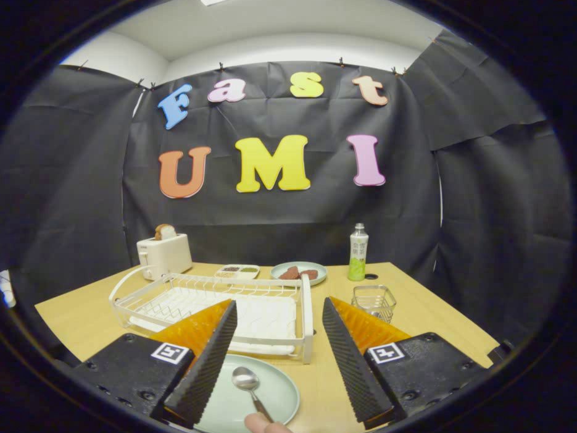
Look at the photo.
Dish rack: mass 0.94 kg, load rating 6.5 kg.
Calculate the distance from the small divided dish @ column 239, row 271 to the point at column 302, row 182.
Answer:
20.5 in
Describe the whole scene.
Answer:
A two-jawed gripper reaches over a table holding a white dish rack, a toaster with bread in it, a bottle, a small wire basket and some plates. A spoon lies on the nearest plate, with a fingertip at its handle. Behind the table, black sheeting is hung with colourful letters reading "Fast UMI".
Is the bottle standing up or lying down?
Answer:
Standing upright
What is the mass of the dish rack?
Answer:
The dish rack has a mass of 0.94 kg.
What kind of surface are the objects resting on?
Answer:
They are on a light wood-coloured tabletop.
